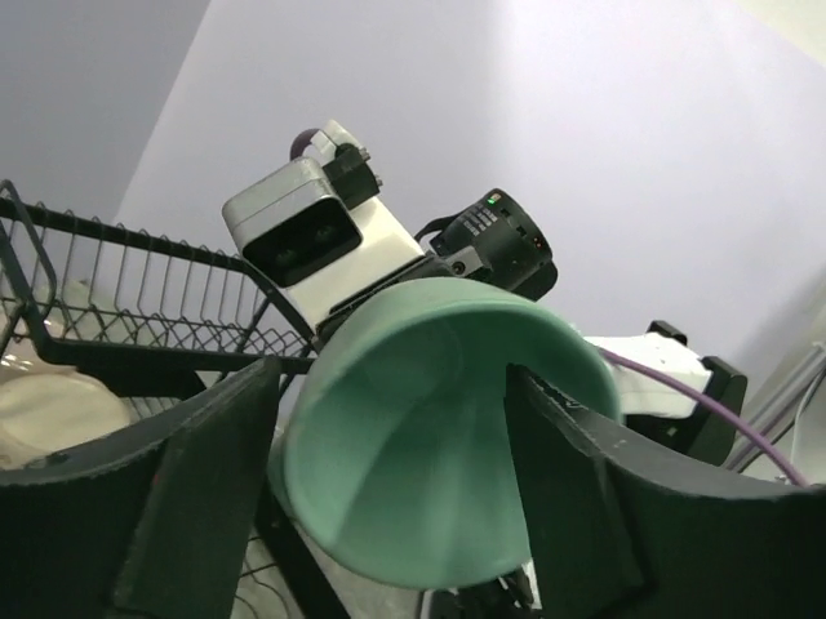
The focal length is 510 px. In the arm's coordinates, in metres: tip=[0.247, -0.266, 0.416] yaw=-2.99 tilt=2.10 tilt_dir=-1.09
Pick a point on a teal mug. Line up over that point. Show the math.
Teal mug: pixel (391, 461)
Going straight down, the gripper lands at: (348, 442)
Offset right in the picture ≈ 0.017 m
Offset up in the picture ≈ 0.010 m (as if seen from straight overhead; perspective puts the point's pixel below the landing spot)
Picture right, in the arm's axes = (cos(yaw), sin(yaw)) = (cos(-2.99), sin(-2.99)) = (-0.989, -0.151)
Picture up, in the arm's axes = (-sin(yaw), cos(yaw)) = (0.151, -0.989)
Move = offset right × picture right + offset up × picture up = 0.017 × (-0.989, -0.151) + 0.010 × (0.151, -0.989) = (-0.015, -0.012) m
Goal = tip + move = (0.247, -0.266) + (-0.015, -0.012) = (0.232, -0.278) m
Distance to move = √((-0.015)² + (-0.012)²) = 0.019 m
Lined up before moving (within 0.02 m)? 0.019 < 0.02, so yes
